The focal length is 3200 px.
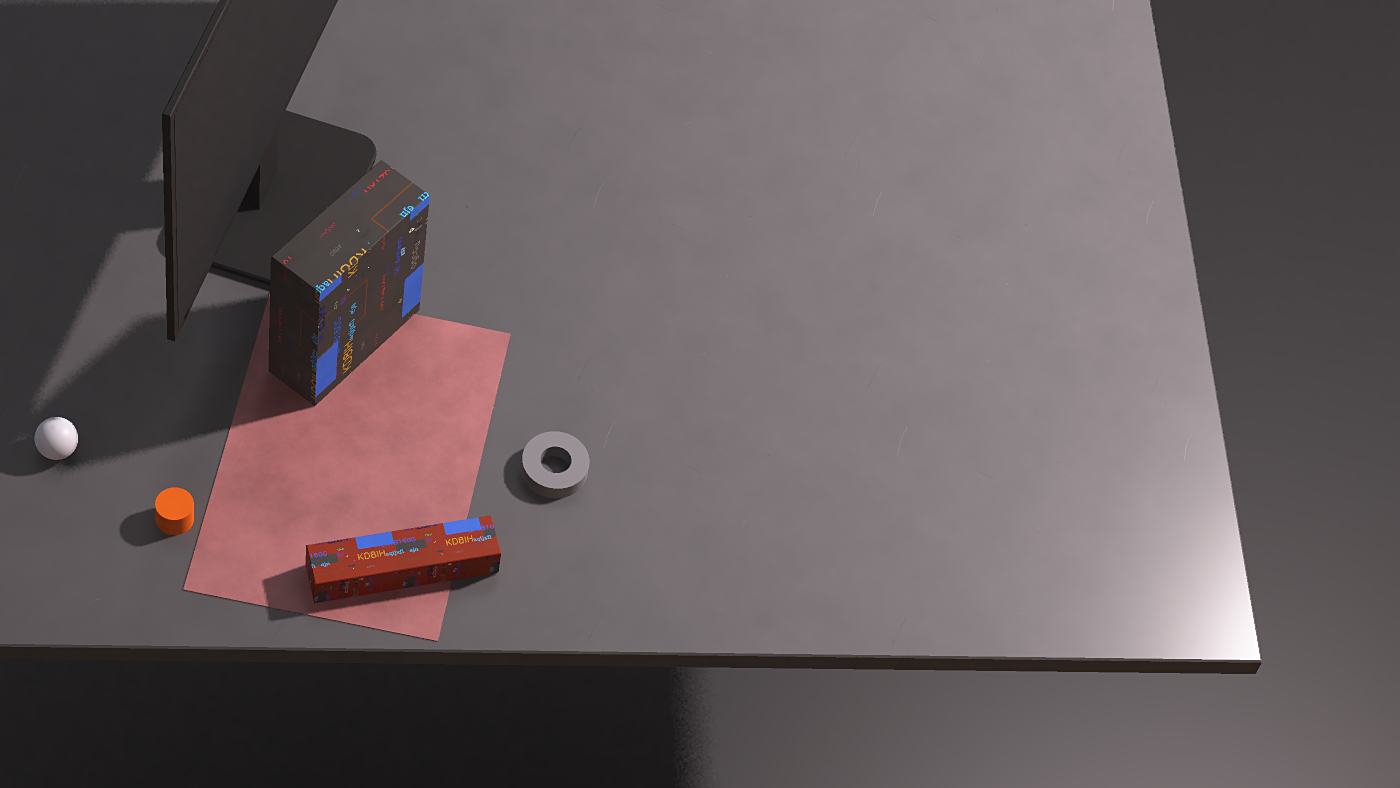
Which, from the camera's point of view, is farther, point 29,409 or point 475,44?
point 475,44

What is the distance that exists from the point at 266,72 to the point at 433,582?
1.751 ft

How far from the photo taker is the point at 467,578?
3.20m

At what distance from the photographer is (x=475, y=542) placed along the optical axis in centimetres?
317.4

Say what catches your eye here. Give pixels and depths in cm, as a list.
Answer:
- cylinder [174,511]: 316.3 cm
- monitor [247,148]: 320.2 cm

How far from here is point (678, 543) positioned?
3.25 m

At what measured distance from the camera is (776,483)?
10.840ft

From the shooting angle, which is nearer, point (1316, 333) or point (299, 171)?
point (299, 171)

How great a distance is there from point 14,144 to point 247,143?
35.9 centimetres

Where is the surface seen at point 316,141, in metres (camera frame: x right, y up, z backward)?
(-0.414, 0.273, -3.457)

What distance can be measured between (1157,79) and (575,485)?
896mm

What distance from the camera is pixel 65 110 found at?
135.88 inches

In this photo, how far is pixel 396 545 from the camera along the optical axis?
10.370ft

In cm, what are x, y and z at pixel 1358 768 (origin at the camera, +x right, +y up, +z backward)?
(88.1, -50.1, -428.2)

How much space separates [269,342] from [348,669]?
100.7cm

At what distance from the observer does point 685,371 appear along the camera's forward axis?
336.6 cm

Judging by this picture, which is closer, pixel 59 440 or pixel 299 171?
pixel 59 440

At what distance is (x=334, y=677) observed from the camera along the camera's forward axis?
13.663ft
